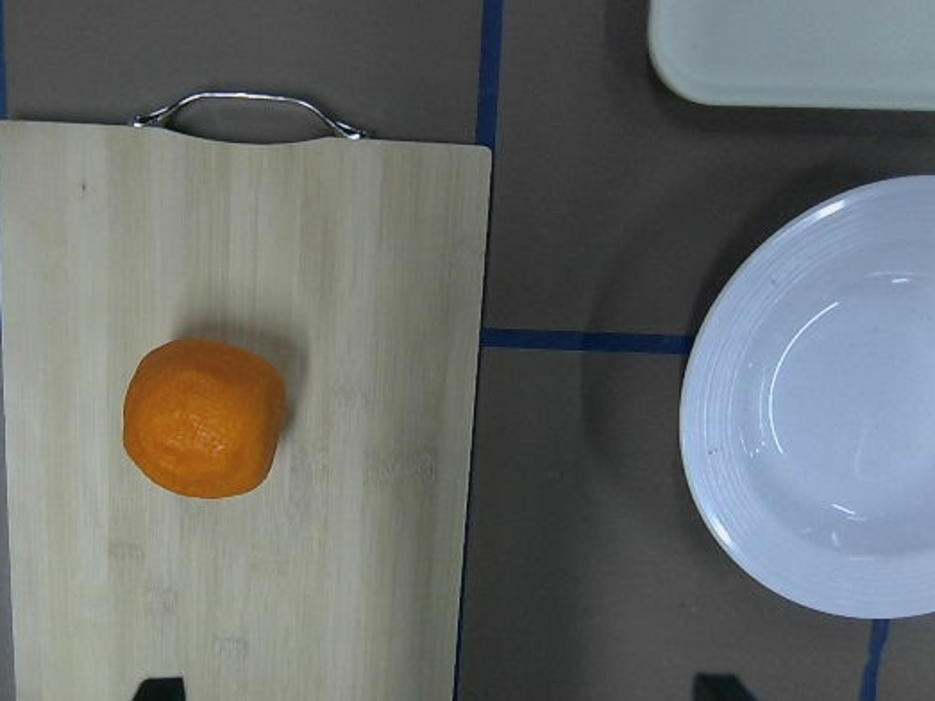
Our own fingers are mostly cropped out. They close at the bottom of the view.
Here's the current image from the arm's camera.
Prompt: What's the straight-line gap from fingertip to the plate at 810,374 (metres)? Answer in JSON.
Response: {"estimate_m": 0.349}

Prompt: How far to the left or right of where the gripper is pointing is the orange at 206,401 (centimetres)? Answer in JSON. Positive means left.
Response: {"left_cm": 8.3}

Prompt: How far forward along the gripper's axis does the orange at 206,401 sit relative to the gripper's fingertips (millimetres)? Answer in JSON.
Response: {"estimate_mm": 206}

